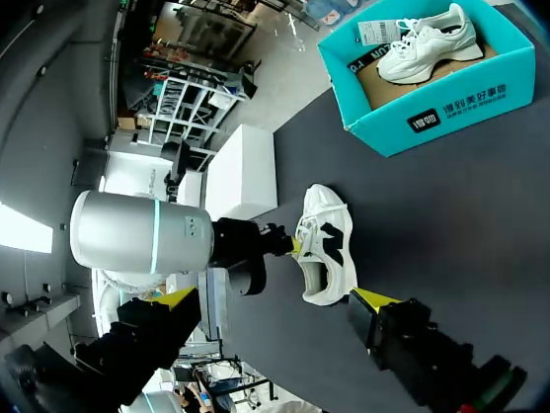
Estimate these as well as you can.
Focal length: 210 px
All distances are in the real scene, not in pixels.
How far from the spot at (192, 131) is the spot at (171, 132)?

0.5 m.

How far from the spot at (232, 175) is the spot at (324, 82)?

1.6 m.

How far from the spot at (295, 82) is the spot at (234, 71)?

1.7 m.

